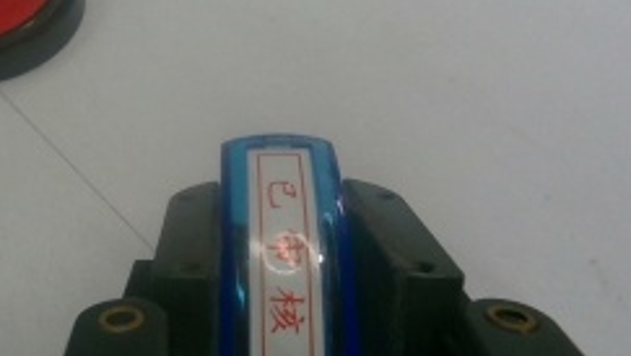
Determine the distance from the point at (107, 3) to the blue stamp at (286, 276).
Approximately 5.9 in.
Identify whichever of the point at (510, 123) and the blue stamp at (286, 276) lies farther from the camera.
The more distant is the point at (510, 123).
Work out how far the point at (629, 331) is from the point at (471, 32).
Roughly 4.2 in in a straight line.
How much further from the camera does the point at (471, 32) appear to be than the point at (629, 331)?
Around 1.9 in deeper.
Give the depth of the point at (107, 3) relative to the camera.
It's about 7.6 in away.
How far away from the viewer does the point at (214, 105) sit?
I'd estimate 7.0 in.
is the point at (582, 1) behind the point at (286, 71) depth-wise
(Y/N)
Y
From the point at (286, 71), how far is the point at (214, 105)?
Close to 1.1 in.
